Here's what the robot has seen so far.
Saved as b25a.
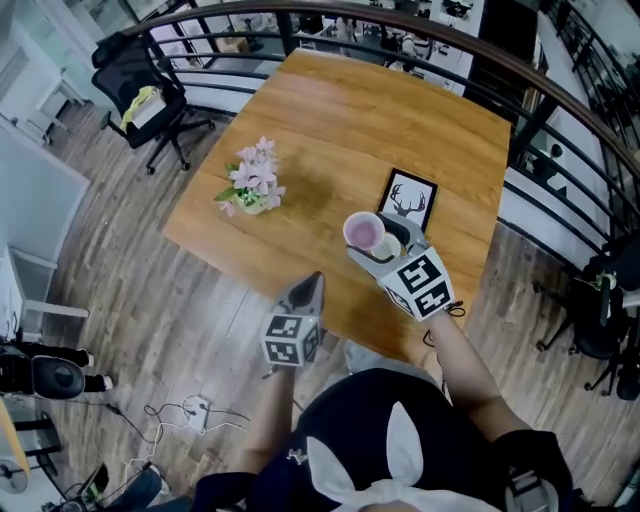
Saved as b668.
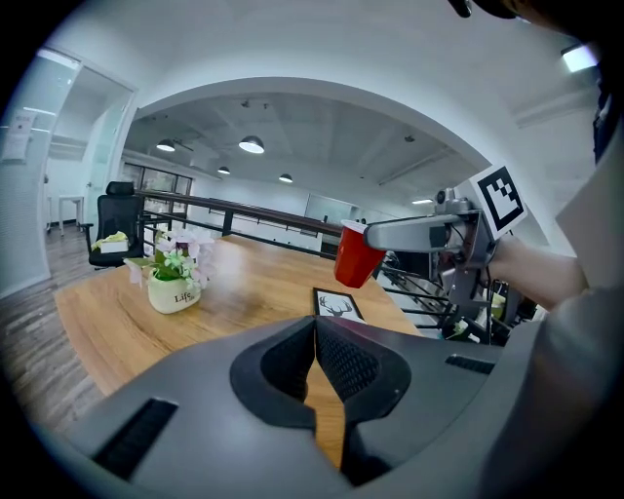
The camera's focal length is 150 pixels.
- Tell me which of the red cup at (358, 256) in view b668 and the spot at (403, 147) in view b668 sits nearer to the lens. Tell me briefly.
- The red cup at (358, 256) in view b668 is closest.
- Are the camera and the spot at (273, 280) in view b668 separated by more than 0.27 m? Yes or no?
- yes
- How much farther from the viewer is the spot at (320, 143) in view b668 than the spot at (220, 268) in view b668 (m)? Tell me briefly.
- 3.56 m, approximately.
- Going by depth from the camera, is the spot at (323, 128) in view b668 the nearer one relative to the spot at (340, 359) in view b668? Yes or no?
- no
